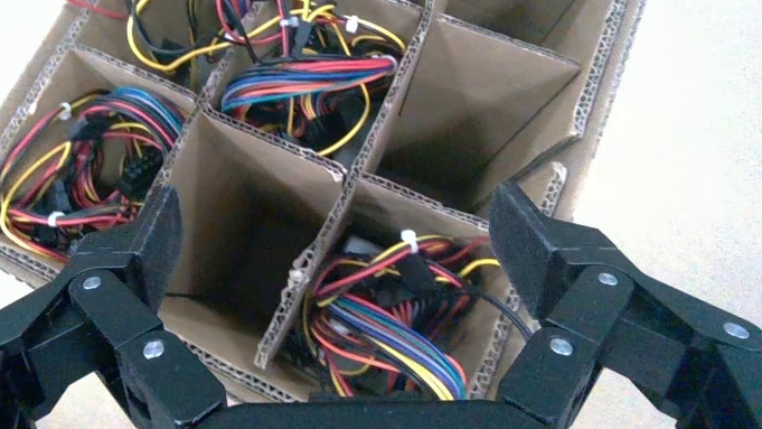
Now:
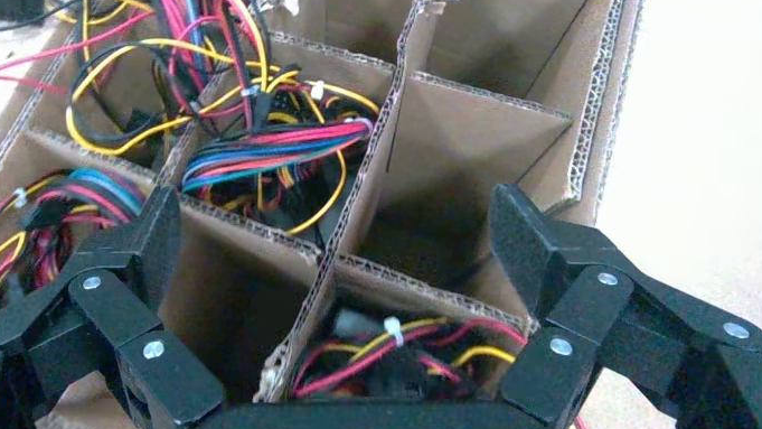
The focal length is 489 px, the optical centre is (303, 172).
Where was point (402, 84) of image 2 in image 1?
[428, 25]
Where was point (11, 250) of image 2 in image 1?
[56, 160]
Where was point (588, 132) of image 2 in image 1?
[594, 78]
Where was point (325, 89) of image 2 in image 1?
[358, 23]
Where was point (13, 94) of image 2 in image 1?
[62, 12]
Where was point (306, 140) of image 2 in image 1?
[337, 70]
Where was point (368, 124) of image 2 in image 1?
[394, 61]
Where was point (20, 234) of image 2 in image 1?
[66, 145]
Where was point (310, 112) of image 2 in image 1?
[340, 47]
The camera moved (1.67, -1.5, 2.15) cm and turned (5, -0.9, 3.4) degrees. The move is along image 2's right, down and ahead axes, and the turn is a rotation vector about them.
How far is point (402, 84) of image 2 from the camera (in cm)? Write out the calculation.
Same point in image 1: (428, 25)
Lens distortion: small
Corrected for the turn = (428, 25) rotated by (-5, 0.9, -3.4) degrees = (426, 63)
Shift in x = 426 − 402 = 24 px
Pixels from centre = 426 − 303 = 123 px
Depth = (focal length × move right − pixels from centre × move ahead) ÷ shift = (489 × 1.67 − 123 × 2.15) ÷ 24 = (816.63 − 264.45) ÷ 24 = 552.18 ÷ 24 = 23.0 cm
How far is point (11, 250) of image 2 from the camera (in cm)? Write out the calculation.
Same point in image 1: (56, 160)
Lens distortion: small
Corrected for the turn = (56, 160) rotated by (-5, 0.9, -3.4) degrees = (66, 217)
Shift in x = 66 − 11 = 55 px
Pixels from centre = 66 − 303 = -237 px
Depth = (focal length × move right − pixels from centre × move ahead) ÷ shift = (489 × 1.67 − (-237) × 2.15) ÷ 55 = (816.63 − (-509.55)) ÷ 55 = 1326.18 ÷ 55 = 24.1 cm
